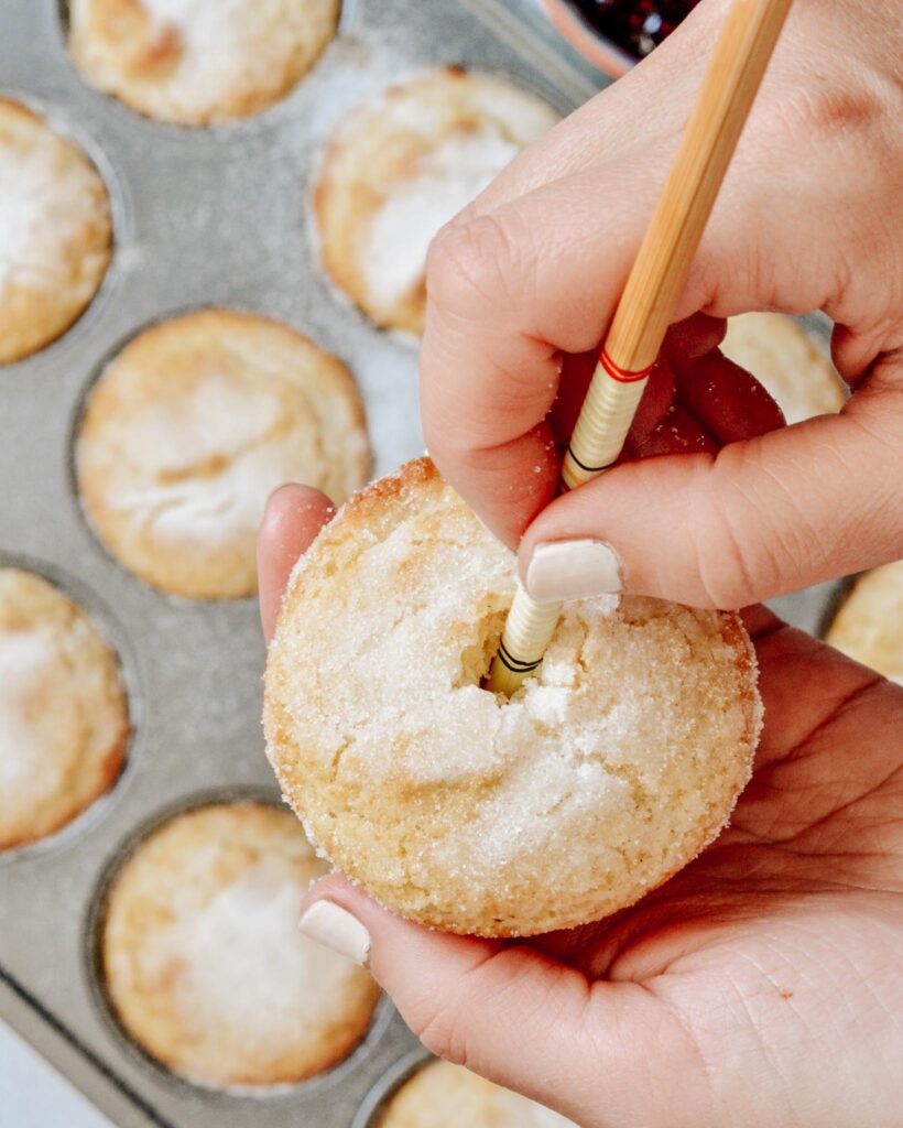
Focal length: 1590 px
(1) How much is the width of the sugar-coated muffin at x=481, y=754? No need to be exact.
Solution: 7 cm
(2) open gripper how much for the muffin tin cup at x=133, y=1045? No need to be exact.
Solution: 7 cm
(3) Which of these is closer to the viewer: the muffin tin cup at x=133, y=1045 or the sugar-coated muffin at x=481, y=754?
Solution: the sugar-coated muffin
